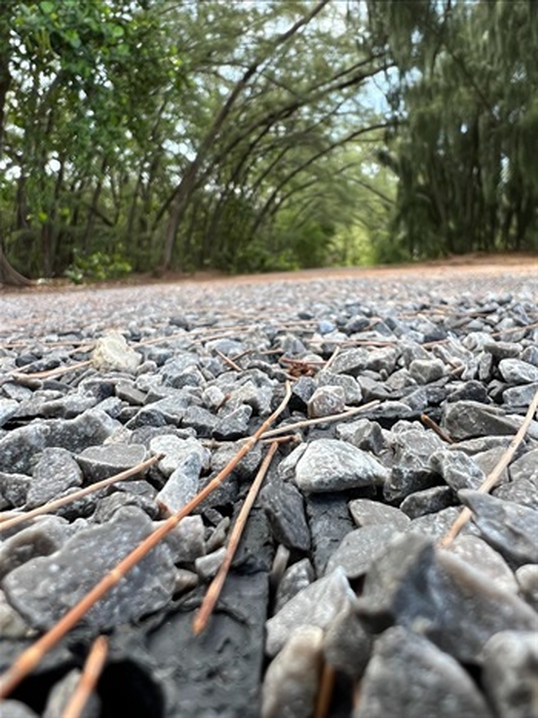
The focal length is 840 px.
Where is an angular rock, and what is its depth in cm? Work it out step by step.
Location: (337, 468)
Opposite edges: (297, 466), (386, 469)
Size in pixels = √((386 - 297)² + (469 - 466)²) = 89 px
True size ≈ 2.4 cm
Distance = focal length × true size / size in pixels = 840 × 2.4 / 89 = 22.7 cm
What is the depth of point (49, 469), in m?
0.236
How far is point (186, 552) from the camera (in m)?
0.195
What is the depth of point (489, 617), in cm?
16.0
